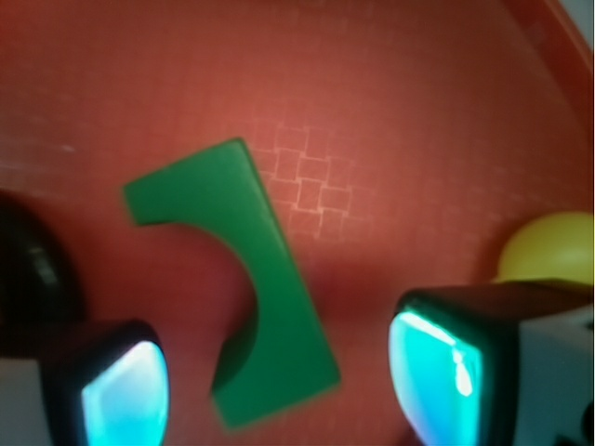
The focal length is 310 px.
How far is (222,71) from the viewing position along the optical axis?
0.095 meters

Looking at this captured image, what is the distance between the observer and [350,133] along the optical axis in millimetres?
98

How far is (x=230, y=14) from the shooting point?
9.6cm

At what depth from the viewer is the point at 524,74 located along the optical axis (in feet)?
0.347

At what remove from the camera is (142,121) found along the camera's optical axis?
9.3 cm

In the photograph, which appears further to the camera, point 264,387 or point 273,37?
point 273,37

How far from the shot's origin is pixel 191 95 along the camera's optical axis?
9.4 centimetres

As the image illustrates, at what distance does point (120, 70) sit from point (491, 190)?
0.424 feet

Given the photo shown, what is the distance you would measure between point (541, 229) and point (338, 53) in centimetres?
8.6

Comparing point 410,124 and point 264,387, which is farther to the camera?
point 410,124

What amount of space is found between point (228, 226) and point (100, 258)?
0.054 metres

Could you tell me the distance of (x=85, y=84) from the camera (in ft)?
0.298

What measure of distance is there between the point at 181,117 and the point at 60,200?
45mm

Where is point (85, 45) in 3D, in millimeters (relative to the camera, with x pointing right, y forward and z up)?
(-63, 91, 58)

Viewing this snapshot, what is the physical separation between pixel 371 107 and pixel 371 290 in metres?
0.060

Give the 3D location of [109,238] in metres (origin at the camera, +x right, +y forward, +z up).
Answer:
(-0.053, 0.092, -0.003)

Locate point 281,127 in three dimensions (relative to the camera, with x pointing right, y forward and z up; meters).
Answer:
(0.000, 0.096, 0.031)

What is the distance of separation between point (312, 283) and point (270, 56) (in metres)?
0.074

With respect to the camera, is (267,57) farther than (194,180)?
Yes

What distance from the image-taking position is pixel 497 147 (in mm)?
104

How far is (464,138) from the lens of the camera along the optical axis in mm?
102
